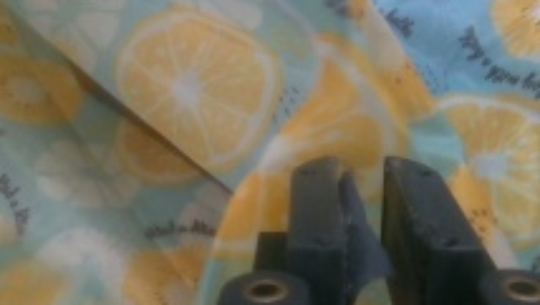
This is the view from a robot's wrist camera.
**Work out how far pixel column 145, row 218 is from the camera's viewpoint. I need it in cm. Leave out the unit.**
21.1

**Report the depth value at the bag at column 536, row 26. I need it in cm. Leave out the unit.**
18.6

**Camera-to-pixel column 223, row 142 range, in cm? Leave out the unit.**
15.0

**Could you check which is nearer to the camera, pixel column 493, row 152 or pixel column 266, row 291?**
pixel column 266, row 291

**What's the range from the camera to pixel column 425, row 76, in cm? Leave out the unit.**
18.9

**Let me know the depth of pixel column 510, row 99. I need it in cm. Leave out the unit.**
17.5

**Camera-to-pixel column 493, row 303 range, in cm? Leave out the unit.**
6.4

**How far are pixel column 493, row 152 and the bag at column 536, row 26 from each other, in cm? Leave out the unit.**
5.3

